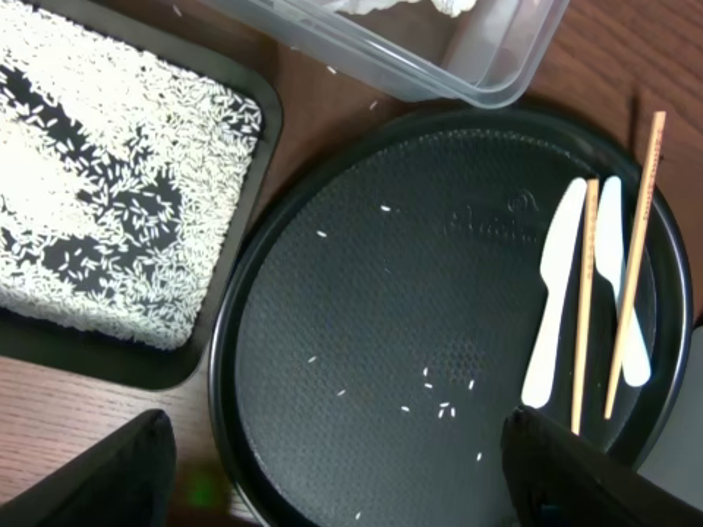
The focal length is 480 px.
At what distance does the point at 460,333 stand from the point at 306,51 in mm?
215

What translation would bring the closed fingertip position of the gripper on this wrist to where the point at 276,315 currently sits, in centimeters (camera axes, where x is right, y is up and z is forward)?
(-4.6, 0.0, 21.5)

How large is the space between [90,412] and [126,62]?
0.217 m

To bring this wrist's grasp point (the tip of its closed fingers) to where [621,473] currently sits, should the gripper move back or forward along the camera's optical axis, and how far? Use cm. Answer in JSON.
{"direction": "back", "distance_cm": 2.9}

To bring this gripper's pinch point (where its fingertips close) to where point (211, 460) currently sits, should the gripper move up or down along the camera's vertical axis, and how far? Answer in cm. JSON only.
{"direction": "down", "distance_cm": 10.4}

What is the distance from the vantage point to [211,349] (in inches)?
11.39

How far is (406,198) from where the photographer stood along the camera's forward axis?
1.030 feet

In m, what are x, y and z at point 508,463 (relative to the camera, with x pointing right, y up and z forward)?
(0.032, -0.041, 0.098)

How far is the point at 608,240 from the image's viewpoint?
1.155ft

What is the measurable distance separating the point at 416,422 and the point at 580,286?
0.522ft

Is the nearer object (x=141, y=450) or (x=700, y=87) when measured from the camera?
(x=141, y=450)

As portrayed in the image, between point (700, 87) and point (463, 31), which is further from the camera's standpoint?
point (700, 87)

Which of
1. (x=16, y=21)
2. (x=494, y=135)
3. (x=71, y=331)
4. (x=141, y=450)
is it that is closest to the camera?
(x=141, y=450)

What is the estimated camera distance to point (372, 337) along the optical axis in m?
0.331

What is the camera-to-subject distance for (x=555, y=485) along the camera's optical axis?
0.078 m

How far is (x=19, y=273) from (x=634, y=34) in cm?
42.6

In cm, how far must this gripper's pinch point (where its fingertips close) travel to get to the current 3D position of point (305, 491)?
28.3

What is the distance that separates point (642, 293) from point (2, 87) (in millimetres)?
448

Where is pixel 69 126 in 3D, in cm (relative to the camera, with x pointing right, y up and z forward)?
(-15.8, 7.6, 26.0)

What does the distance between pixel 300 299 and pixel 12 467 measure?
215mm

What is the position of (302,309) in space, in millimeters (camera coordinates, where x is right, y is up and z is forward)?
(-33, -30, 314)

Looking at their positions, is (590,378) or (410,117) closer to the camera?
(410,117)

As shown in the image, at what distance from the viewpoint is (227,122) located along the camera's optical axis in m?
0.279

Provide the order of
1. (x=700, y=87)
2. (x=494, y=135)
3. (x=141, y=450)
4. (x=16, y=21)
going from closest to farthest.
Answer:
(x=141, y=450)
(x=16, y=21)
(x=494, y=135)
(x=700, y=87)

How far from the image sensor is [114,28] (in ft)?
0.835

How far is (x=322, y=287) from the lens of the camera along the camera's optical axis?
1.029 feet

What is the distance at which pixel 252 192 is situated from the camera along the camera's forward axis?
0.289 m
